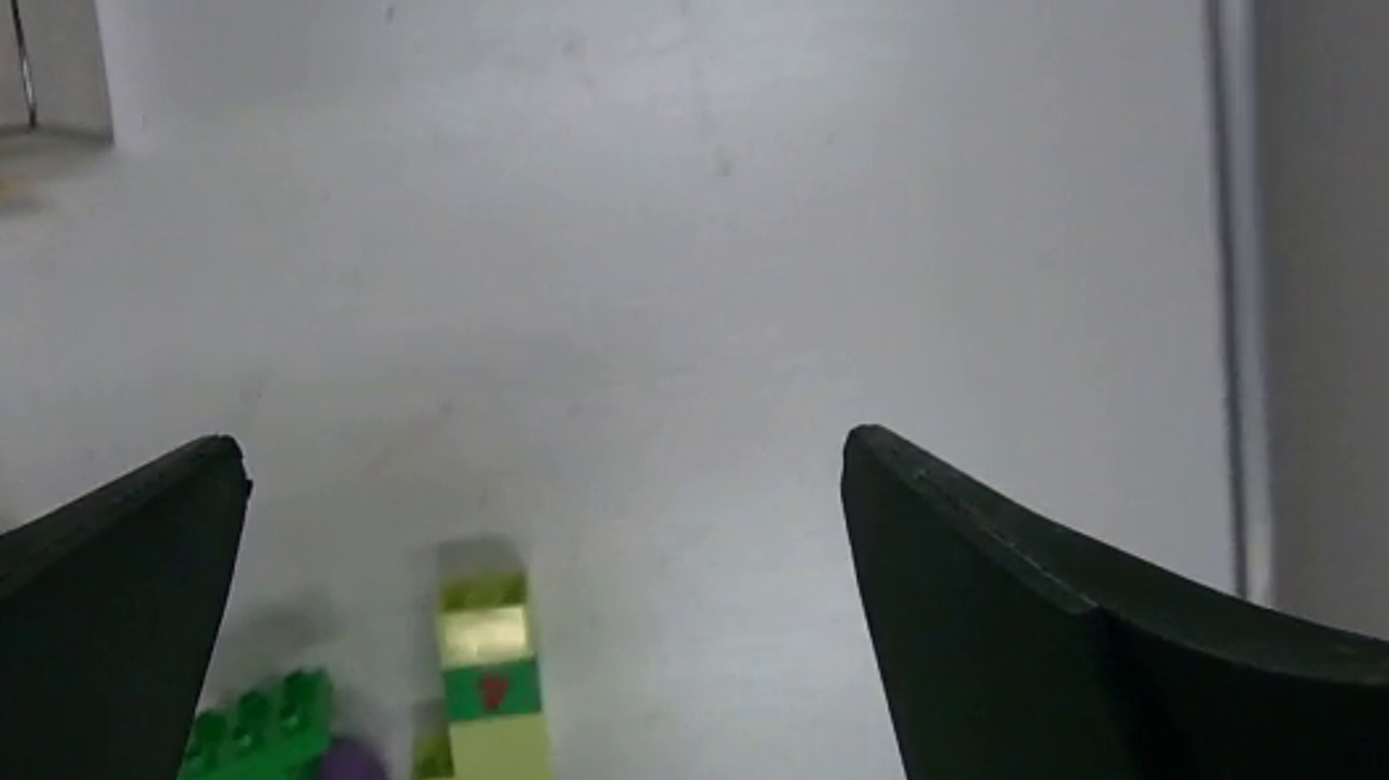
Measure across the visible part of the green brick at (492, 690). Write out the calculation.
Physical size ~ 3.1 cm
Edges: (445, 696), (539, 685)
Size in the image = sqrt((539 - 445)**2 + (696 - 685)**2) = 95 px
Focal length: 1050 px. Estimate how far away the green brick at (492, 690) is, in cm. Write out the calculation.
Depth = focal length * physical size / size in the image = 1050 * 3.1 / 95 = 34.3 cm
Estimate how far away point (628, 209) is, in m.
0.362
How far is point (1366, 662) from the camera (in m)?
0.066
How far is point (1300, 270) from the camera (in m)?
0.391
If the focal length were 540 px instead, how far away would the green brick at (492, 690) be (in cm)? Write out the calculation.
Depth = focal length * physical size / size in the image = 540 * 3.1 / 95 = 17.6 cm
